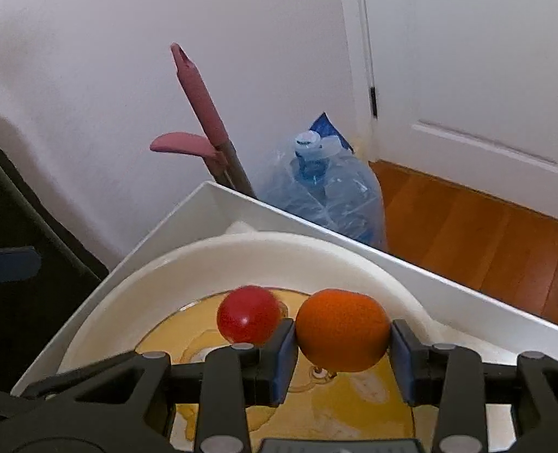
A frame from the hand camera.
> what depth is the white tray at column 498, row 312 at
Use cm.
16.7 centimeters.
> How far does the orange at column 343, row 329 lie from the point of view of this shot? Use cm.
12.1 centimeters.
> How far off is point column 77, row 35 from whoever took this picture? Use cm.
57.0 centimeters.
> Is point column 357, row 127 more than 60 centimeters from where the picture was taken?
Yes.
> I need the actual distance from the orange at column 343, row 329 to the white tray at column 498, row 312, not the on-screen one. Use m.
0.094 meters.
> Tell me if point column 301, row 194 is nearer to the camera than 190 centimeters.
Yes.
